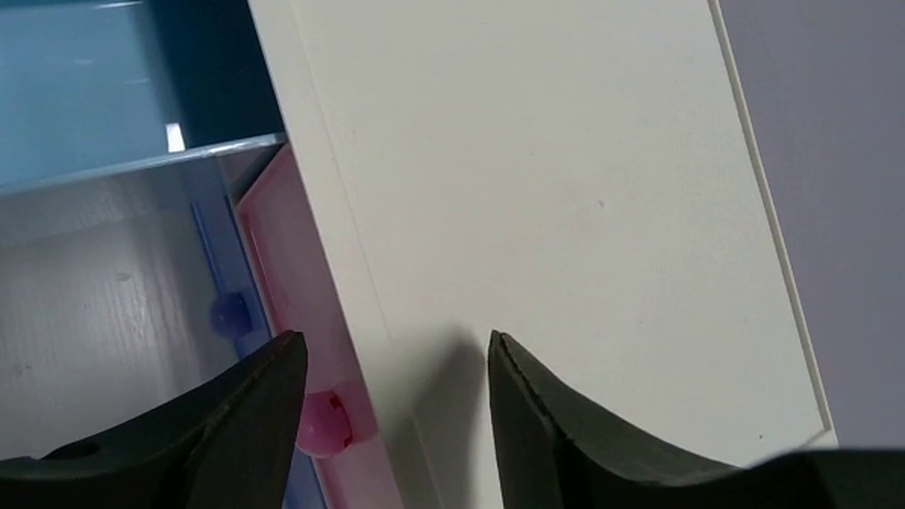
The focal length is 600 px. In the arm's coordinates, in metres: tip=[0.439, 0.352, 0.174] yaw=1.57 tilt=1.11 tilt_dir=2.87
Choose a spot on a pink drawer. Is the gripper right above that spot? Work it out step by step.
Pink drawer: at (284, 243)
Spot straight below the gripper: (395, 347)
Offset right in the image ≈ -0.023 m
Offset up in the image ≈ 0.029 m
Image right, in the arm's axes = (cos(yaw), sin(yaw)) = (cos(1.57), sin(1.57)) = (0.001, 1.000)
Image up, in the arm's axes = (-sin(yaw), cos(yaw)) = (-1.000, 0.001)
Move = offset right × image right + offset up × image up = -0.023 × (0.001, 1.000) + 0.029 × (-1.000, 0.001) = (-0.029, -0.023) m
Goal = tip + move = (0.439, 0.352) + (-0.029, -0.023) = (0.410, 0.329) m
Distance to move = √((-0.029)² + (-0.023)²) = 0.037 m
Lined up (within 0.02 m)? 0.037 ≥ 0.02, so no
